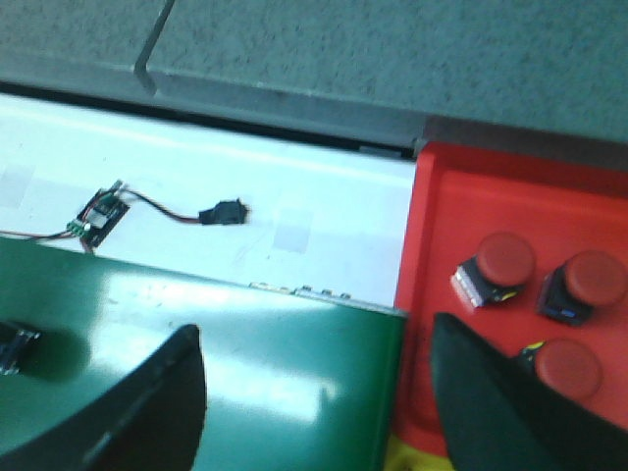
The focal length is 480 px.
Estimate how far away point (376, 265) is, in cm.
40.9
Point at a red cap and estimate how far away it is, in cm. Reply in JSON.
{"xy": [504, 257], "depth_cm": 32.2}
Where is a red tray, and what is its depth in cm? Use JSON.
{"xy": [474, 193], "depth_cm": 42.3}
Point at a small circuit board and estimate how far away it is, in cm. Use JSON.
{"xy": [92, 225], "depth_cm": 43.3}
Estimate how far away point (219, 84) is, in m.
0.384
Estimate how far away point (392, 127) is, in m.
0.379
